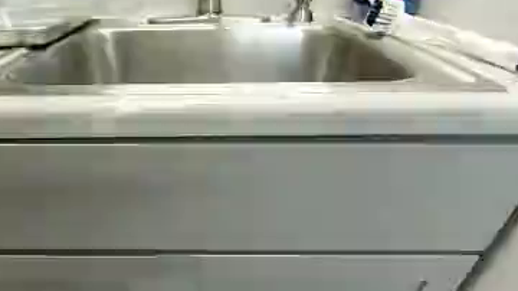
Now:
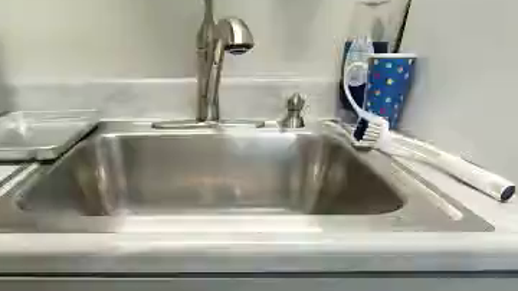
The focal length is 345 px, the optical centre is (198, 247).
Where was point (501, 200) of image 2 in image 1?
[516, 71]
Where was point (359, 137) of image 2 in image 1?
[371, 21]
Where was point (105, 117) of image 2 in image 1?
[98, 14]
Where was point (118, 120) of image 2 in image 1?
[112, 17]
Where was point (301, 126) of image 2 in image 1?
[310, 20]
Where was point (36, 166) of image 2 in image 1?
[26, 51]
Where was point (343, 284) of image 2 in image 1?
[346, 149]
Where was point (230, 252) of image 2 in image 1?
[232, 113]
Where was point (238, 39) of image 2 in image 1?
out of view
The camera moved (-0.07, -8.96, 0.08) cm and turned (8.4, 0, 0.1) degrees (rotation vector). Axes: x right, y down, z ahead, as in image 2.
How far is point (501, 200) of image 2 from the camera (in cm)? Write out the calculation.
Match in image 1: (516, 71)
Lens distortion: too large to triangulate
Depth ≈ 42.5 cm
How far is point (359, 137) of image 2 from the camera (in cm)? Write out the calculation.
Match in image 1: (371, 21)
Lens distortion: small
With the camera's turn undone = (371, 21) rotated by (-8.4, 0, -0.1) degrees = (357, 87)
Disparity in y = 87 − 137 = -50 px
Pixels from centre = 87 − 247 = -160 px
Depth = (focal length × move down − pixels from centre × move ahead) ÷ disparity = (345 × (-8.96) − (-160) × 0.08) ÷ (-50) = (-3091.2 − (-12.8)) ÷ (-50) = -3078.4 ÷ (-50) = 61.6 cm
